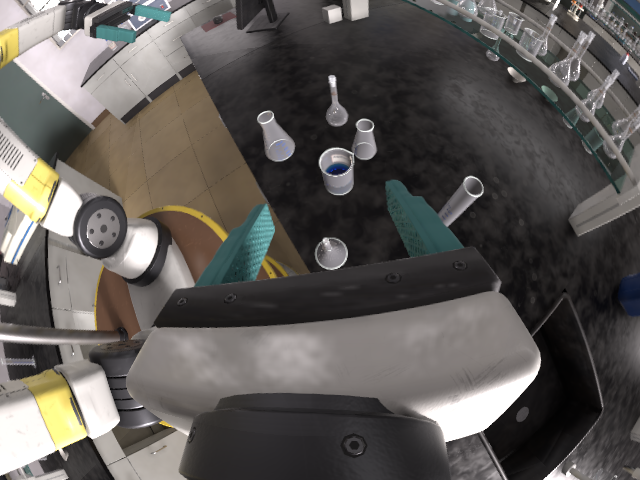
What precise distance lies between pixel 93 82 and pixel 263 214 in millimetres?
3062

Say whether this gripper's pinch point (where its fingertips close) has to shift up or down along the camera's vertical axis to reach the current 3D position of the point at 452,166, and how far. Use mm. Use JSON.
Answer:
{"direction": "up", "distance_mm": 169}

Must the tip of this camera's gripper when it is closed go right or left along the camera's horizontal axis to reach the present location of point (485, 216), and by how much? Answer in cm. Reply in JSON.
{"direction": "right", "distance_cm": 40.9}

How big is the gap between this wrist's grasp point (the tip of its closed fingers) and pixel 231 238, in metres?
0.076

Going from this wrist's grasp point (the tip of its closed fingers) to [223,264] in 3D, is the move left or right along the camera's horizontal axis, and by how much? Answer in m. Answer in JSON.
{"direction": "left", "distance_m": 0.053}

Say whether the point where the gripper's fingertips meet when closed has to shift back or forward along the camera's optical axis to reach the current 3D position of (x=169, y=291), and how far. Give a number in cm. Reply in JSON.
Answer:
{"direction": "forward", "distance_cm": 27.0}

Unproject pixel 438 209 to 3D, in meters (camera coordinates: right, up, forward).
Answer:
(0.285, 0.073, 0.552)

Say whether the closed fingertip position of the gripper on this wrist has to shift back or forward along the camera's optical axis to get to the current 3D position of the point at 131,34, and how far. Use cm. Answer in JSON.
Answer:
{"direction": "forward", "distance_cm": 5.8}

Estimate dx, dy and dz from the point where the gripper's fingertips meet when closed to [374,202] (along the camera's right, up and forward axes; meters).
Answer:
(0.123, 0.064, 0.394)

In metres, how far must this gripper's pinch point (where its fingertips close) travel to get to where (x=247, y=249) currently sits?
0.073

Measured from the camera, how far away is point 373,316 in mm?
58

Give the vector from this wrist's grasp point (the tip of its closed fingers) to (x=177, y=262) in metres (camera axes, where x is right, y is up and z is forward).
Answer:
(-0.311, -0.073, 0.291)

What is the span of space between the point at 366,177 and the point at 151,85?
287.2 cm

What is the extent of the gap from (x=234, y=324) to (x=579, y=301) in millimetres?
857

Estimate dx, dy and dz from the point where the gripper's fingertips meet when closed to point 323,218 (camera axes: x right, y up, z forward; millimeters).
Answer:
(2, 25, 400)

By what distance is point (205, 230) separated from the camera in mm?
533

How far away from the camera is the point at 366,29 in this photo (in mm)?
791

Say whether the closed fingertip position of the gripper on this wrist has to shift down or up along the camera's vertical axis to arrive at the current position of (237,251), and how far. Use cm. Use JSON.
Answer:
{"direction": "down", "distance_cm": 3.1}

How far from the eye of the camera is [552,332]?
525mm

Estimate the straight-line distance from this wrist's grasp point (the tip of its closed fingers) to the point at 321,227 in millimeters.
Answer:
395
